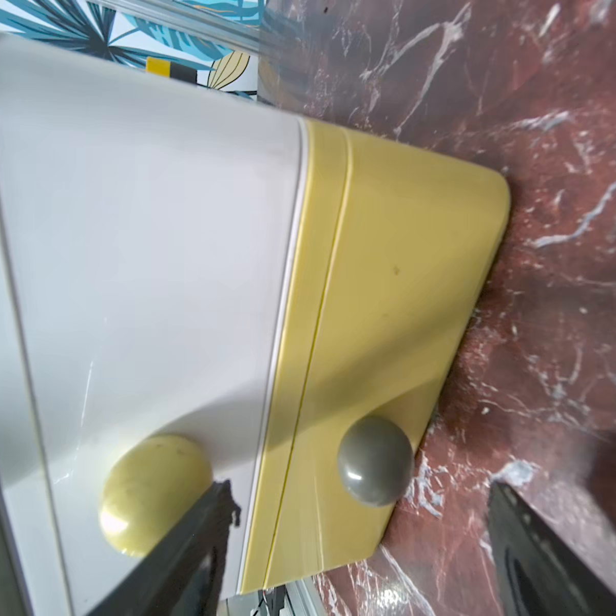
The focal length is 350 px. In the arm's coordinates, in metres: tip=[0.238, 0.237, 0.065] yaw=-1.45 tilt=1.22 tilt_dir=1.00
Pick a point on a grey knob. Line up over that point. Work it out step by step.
Grey knob: at (375, 460)
Where the gripper would land: (508, 476)
Gap right in the image ≈ -0.021 m
Gap up in the image ≈ 0.005 m
Image right, in the arm's axes = (cos(yaw), sin(yaw)) = (cos(-1.45), sin(-1.45)) = (0.121, -0.993)
Image up, in the arm's axes = (-sin(yaw), cos(yaw)) = (0.993, 0.121)
Move = gap right · image right + gap up · image up = -0.021 · (0.121, -0.993) + 0.005 · (0.993, 0.121) = (0.002, 0.021) m
Goal = tip + move = (0.238, 0.237) + (0.002, 0.021) = (0.240, 0.258) m
Distance to move = √(0.002² + 0.021²) = 0.021 m
Lined up already (within 0.02 m)? 0.021 ≥ 0.02, so no
